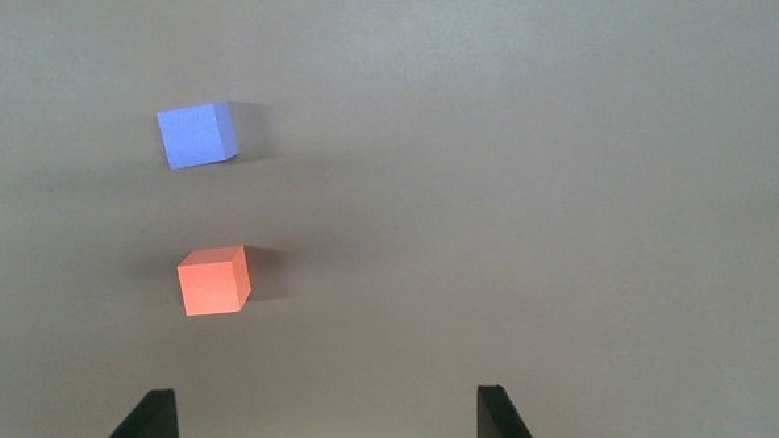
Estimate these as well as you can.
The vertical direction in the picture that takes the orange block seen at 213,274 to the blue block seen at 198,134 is up.
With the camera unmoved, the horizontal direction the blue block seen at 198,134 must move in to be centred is right.
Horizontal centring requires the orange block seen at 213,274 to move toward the right.
